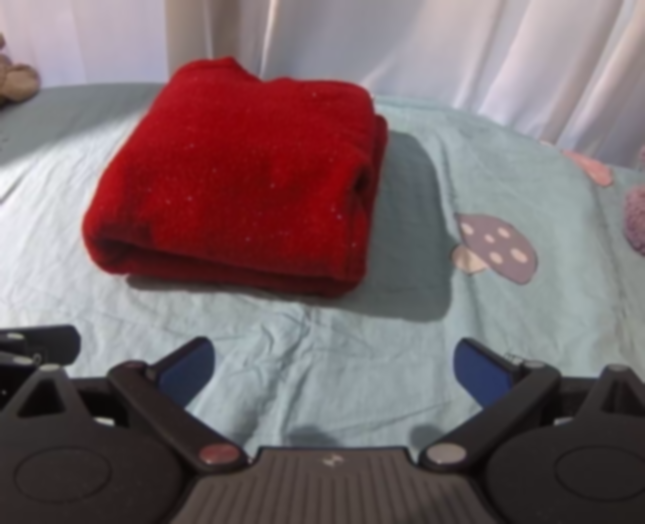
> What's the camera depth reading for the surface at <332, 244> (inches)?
9.6 inches.
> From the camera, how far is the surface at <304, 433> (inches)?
9.3 inches.
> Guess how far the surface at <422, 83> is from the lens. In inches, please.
20.8 inches.
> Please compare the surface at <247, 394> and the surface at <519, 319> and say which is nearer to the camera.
The surface at <247, 394>.
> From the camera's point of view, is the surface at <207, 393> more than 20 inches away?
No.
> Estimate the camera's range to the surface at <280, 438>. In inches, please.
9.2 inches.
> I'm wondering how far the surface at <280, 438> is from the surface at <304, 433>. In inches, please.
0.6 inches.
